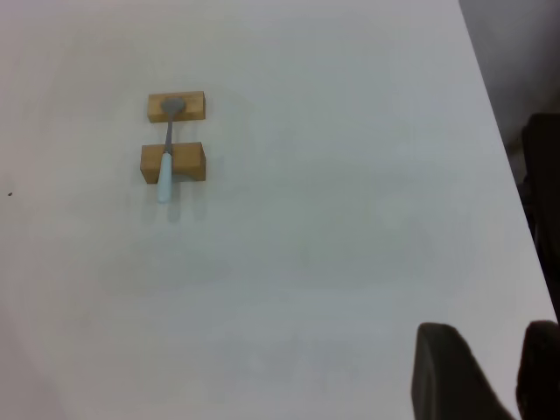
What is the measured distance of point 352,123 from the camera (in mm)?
623

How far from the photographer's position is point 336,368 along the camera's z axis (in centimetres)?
48.9

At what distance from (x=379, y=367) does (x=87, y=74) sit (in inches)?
19.09

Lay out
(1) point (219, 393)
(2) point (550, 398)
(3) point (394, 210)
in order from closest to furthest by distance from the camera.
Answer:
(2) point (550, 398) → (1) point (219, 393) → (3) point (394, 210)

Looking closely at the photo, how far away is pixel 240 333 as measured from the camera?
50.5 cm

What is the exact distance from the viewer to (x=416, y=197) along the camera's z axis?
1.884 ft

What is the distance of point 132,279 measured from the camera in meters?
0.532

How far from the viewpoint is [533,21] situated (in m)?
0.954

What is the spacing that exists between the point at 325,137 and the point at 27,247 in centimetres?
34.0

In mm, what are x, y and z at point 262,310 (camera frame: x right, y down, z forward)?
(-12, 93, 515)

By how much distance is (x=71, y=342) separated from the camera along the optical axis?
503 mm

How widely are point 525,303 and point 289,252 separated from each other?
0.233 m

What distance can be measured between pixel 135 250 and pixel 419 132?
34.3cm

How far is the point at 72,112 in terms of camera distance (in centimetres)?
63.5

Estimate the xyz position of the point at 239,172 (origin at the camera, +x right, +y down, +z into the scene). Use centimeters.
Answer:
(-4.0, -4.7, 59.2)

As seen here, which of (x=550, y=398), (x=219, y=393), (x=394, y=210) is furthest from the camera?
(x=394, y=210)

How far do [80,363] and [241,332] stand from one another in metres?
0.149

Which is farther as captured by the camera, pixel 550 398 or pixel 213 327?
pixel 213 327

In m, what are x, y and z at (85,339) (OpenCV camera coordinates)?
(-0.178, 0.118, 0.504)

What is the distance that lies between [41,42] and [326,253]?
0.463 metres

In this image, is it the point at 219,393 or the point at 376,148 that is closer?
the point at 219,393

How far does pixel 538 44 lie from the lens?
99.9cm

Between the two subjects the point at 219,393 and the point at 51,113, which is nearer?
the point at 219,393
